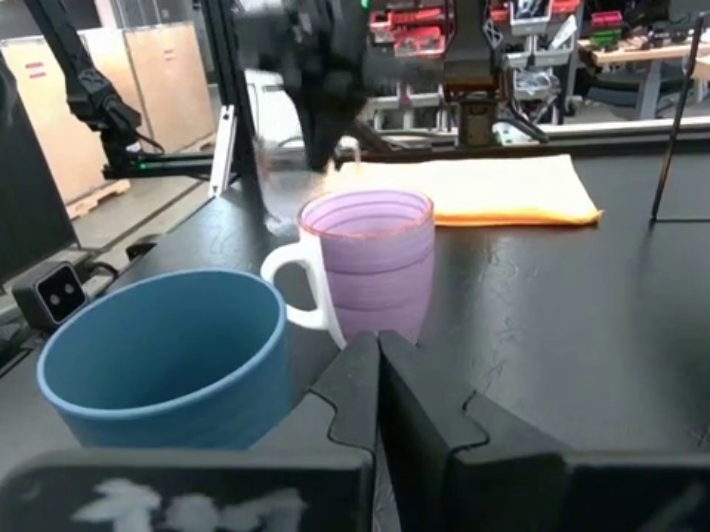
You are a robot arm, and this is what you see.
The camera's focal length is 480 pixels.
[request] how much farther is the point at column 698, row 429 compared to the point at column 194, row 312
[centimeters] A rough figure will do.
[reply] roughly 5 cm
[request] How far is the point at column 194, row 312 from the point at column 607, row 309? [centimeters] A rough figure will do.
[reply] roughly 30 cm
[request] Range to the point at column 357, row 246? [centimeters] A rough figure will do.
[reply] roughly 27 cm
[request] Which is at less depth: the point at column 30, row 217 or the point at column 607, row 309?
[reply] the point at column 607, row 309
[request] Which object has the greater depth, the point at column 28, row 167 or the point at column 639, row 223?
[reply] the point at column 28, row 167
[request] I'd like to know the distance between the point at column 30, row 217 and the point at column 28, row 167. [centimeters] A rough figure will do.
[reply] roughly 25 cm
